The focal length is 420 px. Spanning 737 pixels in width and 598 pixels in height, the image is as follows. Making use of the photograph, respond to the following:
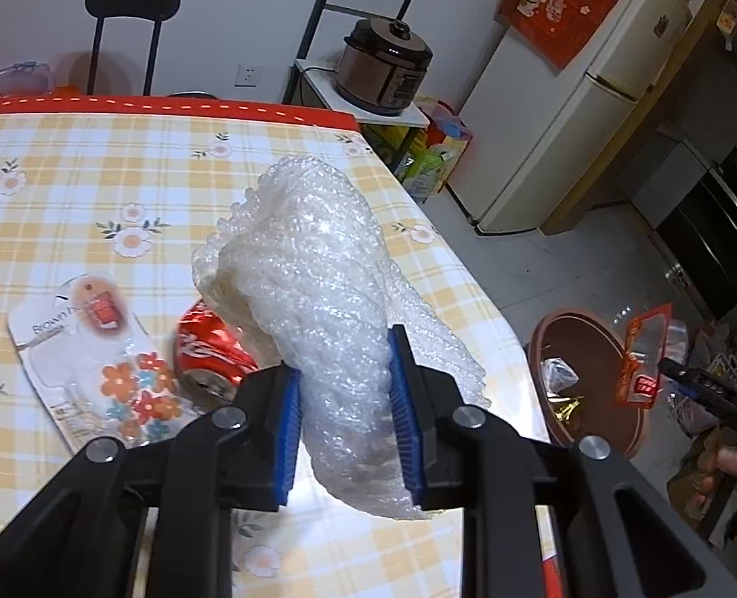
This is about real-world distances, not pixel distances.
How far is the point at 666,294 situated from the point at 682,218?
658 millimetres

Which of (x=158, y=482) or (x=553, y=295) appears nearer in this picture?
(x=158, y=482)

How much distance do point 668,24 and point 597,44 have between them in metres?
0.374

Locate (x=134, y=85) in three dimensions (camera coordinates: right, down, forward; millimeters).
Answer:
(-783, -689, 1097)

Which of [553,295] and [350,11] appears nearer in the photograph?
[350,11]

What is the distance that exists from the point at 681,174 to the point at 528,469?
338.8 centimetres

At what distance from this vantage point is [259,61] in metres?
1.275

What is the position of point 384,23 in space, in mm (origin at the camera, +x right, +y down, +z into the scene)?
(60, -854, 1098)

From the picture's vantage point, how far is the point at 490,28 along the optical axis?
152.1 centimetres

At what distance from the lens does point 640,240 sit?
2.607 meters

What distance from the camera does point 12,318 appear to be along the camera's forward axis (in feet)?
0.840

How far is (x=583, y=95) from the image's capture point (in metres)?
1.214

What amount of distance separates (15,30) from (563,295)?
2388 mm

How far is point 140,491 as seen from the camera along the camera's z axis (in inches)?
2.53

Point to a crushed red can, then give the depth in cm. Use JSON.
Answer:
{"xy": [211, 352], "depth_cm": 29.5}

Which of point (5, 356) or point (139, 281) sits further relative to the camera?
point (139, 281)

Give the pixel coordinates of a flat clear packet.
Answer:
(89, 352)

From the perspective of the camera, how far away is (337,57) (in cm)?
138.2

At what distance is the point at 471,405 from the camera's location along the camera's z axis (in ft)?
0.282
